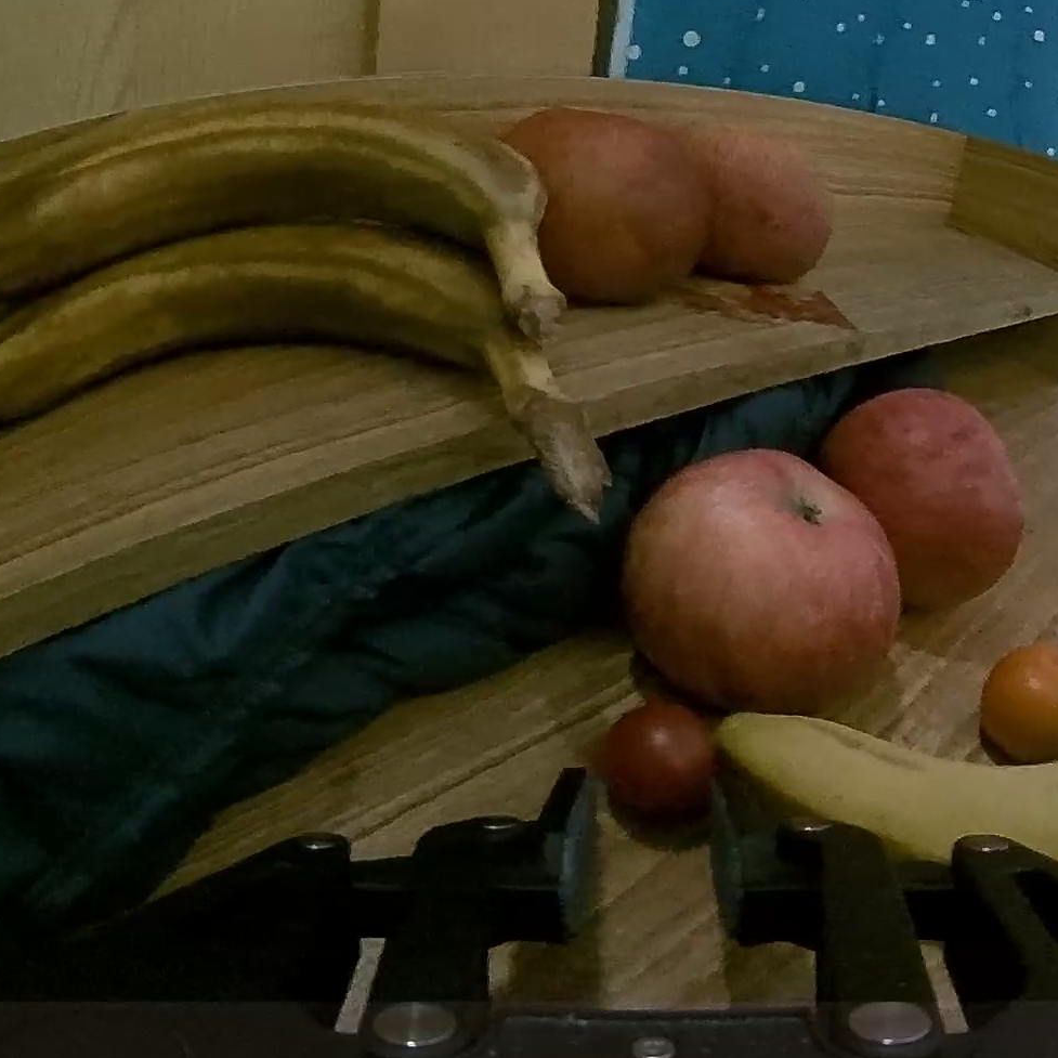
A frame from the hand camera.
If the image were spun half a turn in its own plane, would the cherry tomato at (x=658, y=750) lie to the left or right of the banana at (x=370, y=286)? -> Left
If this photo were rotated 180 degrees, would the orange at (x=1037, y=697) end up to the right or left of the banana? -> Left
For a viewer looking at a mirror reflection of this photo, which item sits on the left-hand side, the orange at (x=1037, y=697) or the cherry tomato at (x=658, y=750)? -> The orange
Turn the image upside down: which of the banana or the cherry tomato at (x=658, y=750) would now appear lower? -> The banana
